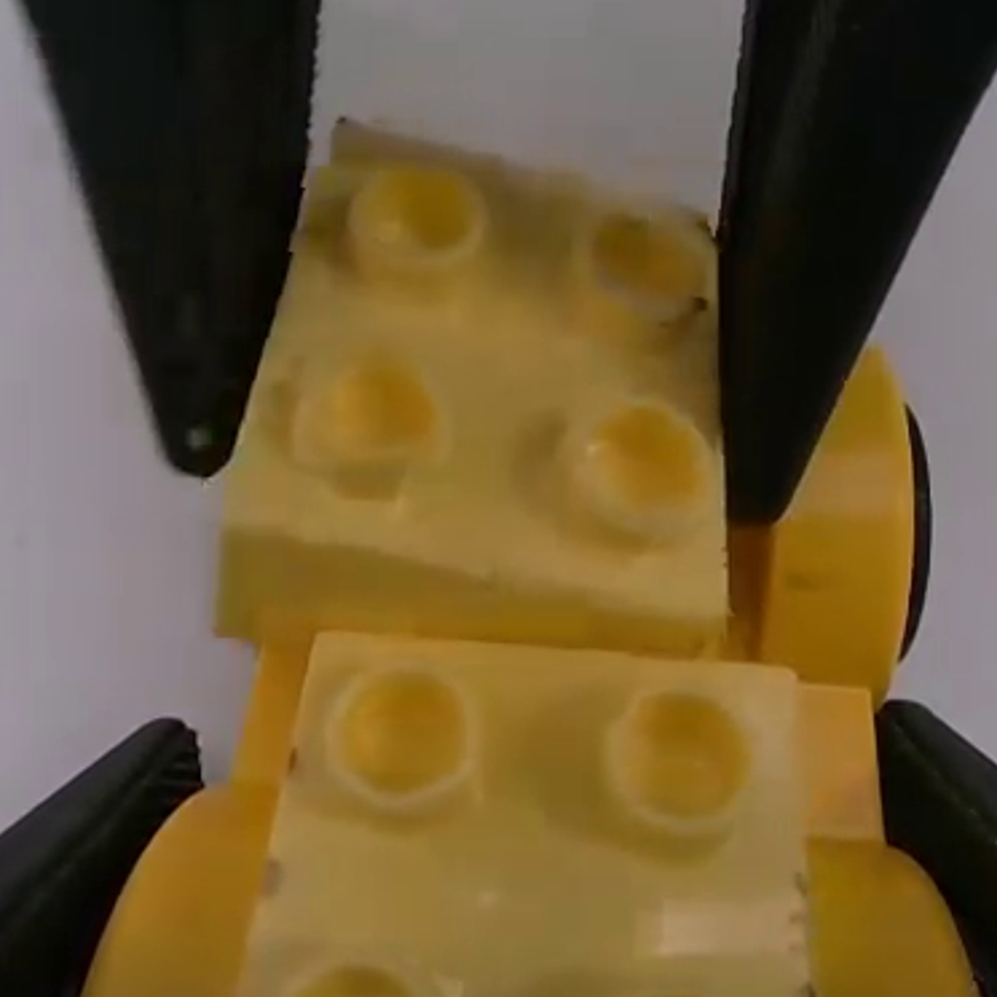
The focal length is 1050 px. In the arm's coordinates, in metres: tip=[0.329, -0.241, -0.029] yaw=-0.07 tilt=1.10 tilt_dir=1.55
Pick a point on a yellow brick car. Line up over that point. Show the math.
Yellow brick car: pixel (542, 797)
Going straight down, the gripper lands at: (529, 770)
Gap right in the image ~ 0.004 m
Gap up in the image ~ -0.011 m
Image right, in the arm's axes = (cos(yaw), sin(yaw)) = (cos(-0.07), sin(-0.07)) = (0.998, -0.070)
Image up, in the arm's axes = (-sin(yaw), cos(yaw)) = (0.070, 0.998)
Move = gap right * image right + gap up * image up = 0.004 * (0.998, -0.070) + (-0.011) * (0.070, 0.998) = (0.003, -0.011) m
Goal = tip + move = (0.329, -0.241) + (0.003, -0.011) = (0.332, -0.252) m
Distance to move = sqrt(0.003**2 + (-0.011)**2) = 0.011 m
Already lined up (within 0.02 m)? 0.011 < 0.02, so yes
